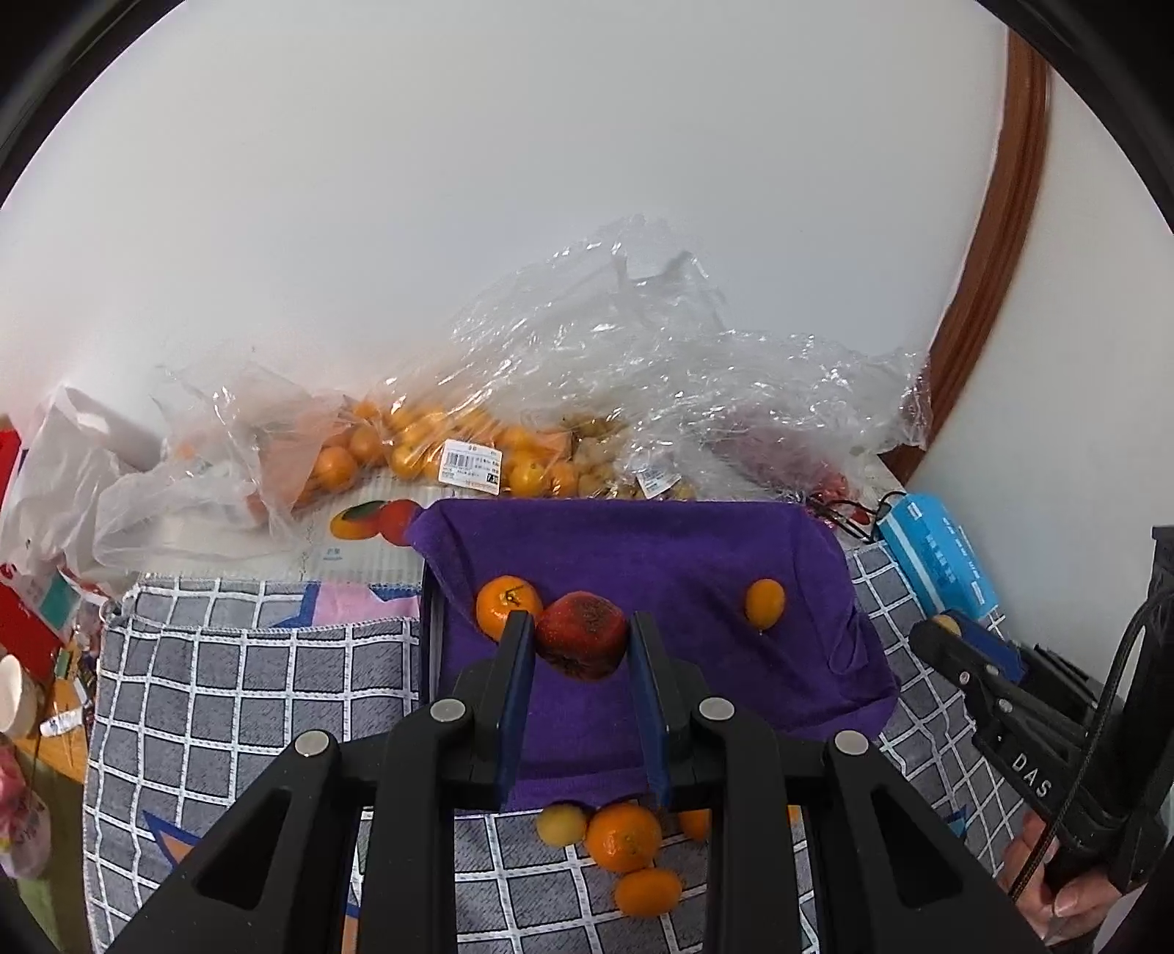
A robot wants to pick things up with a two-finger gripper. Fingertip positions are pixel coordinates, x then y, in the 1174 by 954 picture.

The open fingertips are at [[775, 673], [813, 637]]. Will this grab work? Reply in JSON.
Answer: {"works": false, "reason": "slips"}

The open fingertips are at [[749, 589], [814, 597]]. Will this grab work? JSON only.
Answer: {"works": false, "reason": "finger_hits_object"}

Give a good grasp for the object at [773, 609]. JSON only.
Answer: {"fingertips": [[723, 615], [795, 622]]}

